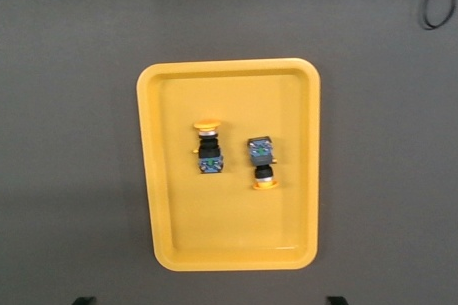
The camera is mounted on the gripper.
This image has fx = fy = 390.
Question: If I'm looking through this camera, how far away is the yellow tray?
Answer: 0.652 m

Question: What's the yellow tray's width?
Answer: 0.266 m

